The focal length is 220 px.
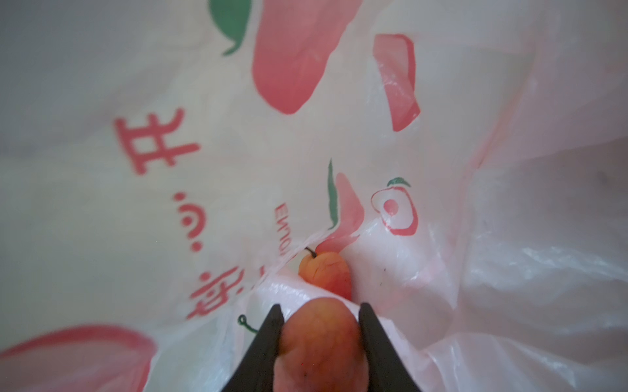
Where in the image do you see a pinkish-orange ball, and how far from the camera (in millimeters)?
(321,349), 75 millimeters

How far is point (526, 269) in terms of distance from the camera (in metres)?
0.135

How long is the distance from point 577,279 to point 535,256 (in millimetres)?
19

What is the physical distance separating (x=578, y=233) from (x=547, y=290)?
3.5cm

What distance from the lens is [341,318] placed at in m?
0.083

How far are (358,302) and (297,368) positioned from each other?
5.97 inches

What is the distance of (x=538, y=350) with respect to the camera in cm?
12.6

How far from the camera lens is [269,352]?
0.068 meters

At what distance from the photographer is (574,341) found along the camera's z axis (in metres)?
0.117

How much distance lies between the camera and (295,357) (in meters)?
0.074

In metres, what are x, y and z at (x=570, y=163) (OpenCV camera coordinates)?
(0.147, -0.015, 0.129)

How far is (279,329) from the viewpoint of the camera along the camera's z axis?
80 millimetres

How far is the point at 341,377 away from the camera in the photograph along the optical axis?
73mm

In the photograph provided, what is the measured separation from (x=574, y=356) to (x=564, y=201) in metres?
0.078

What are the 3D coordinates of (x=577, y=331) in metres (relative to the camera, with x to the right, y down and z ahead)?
(0.137, 0.071, 0.117)
